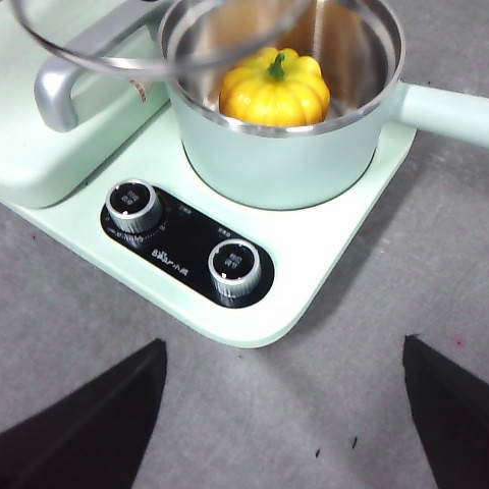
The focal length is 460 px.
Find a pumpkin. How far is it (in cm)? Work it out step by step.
Location: (275, 91)
Edges: (222, 84), (330, 90)
Span in pixels = √((330 − 222)² + (90 − 84)²) = 108 px
Physical span ≈ 7.7 cm
Distance from the camera = focal length × physical span / span in pixels = 460 × 7.7 / 108 = 32.8 cm
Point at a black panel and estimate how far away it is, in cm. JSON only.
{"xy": [188, 246], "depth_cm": 31.5}
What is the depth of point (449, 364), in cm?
10.5
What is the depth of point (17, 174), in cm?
30.4
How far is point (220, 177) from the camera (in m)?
0.315
